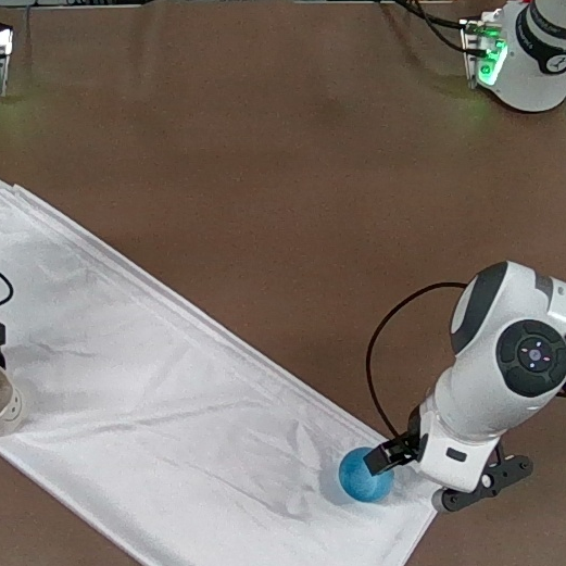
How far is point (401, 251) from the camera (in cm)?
116.0
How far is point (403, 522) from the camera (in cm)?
100.5
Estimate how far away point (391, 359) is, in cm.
110.4
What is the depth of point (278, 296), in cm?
114.4
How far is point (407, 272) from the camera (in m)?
1.15
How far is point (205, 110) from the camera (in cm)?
125.8
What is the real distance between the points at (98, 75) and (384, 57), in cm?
51.9
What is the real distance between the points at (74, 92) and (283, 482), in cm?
78.0
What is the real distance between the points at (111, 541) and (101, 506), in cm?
5.2
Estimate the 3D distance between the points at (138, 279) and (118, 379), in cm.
16.5
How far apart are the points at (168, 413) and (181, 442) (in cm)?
4.8
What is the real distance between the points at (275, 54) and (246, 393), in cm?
63.4
